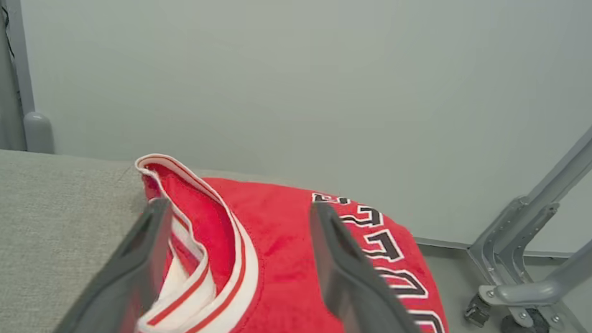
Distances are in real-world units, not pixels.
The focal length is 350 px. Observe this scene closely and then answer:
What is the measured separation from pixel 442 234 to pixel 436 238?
0.016 meters

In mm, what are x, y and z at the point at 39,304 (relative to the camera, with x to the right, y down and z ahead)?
(-145, 78, 175)

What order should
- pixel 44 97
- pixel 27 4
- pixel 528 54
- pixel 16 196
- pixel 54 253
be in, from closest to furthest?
pixel 54 253 → pixel 16 196 → pixel 27 4 → pixel 44 97 → pixel 528 54

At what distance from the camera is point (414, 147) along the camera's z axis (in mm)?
689

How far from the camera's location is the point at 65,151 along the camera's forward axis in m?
0.550

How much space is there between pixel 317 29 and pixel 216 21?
0.143 metres

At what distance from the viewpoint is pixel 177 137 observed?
0.581 metres

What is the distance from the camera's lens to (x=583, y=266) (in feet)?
2.198

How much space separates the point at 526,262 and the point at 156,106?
0.837 meters

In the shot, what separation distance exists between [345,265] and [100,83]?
1.769 ft

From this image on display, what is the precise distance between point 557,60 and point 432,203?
0.327m

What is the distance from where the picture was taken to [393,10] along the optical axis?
1.751 ft

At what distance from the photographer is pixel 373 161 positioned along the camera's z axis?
27.22 inches

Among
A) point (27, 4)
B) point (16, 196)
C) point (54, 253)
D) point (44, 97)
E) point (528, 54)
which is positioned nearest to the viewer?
point (54, 253)

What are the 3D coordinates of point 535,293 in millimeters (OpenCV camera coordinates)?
(440, 235, 688)

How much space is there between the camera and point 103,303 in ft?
0.209

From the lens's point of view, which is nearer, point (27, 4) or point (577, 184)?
point (27, 4)

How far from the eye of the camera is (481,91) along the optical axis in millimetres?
639

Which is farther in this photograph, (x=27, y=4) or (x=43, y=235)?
(x=27, y=4)

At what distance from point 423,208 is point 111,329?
0.802 meters

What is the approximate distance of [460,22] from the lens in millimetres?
562

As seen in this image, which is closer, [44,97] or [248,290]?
[248,290]

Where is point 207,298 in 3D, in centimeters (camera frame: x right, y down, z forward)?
(-5.2, 7.8, 19.9)
